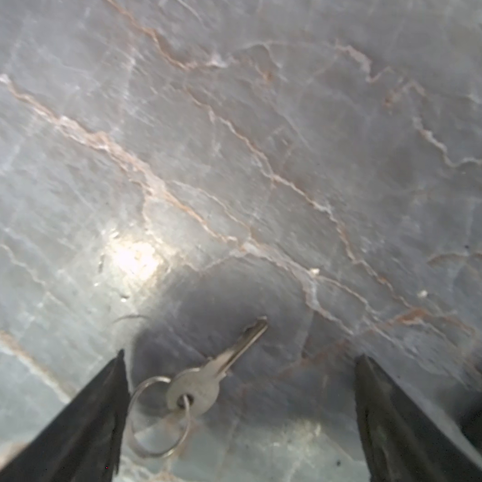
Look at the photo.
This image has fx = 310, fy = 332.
<question>How far does the camera sit from the loose key at pixel (209,379)?</question>
<answer>10.0 centimetres</answer>
<question>sideways and vertical correction to aim the gripper at the loose key at pixel (209,379)?</question>
<answer>left by 0.9 centimetres, down by 0.7 centimetres</answer>
